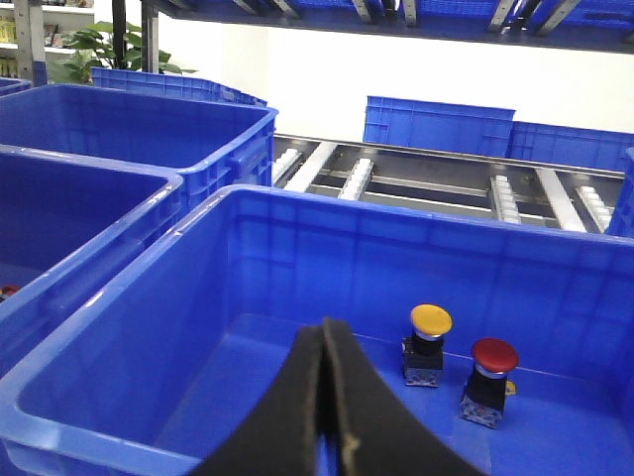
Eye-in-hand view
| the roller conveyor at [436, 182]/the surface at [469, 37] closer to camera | roller conveyor at [436, 182] |
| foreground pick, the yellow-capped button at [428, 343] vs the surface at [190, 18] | yellow-capped button at [428, 343] |
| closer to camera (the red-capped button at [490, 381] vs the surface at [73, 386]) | surface at [73, 386] |
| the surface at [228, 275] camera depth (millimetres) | 487 |
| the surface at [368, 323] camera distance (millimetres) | 496 |
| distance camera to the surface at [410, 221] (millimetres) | 436 |
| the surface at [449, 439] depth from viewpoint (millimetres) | 405 |
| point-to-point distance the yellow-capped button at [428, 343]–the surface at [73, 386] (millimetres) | 278 |
